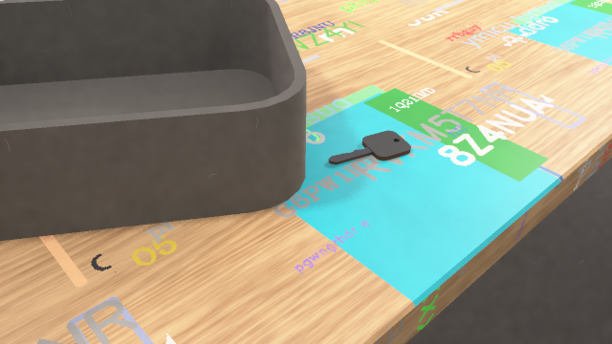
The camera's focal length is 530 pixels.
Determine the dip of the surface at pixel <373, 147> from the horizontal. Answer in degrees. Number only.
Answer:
3
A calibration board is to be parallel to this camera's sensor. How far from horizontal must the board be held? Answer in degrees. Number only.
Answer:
53
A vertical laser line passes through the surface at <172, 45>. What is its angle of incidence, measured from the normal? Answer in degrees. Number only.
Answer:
90
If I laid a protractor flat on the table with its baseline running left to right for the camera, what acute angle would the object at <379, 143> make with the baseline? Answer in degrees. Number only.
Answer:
26
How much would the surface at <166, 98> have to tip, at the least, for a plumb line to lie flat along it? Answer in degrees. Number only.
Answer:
90
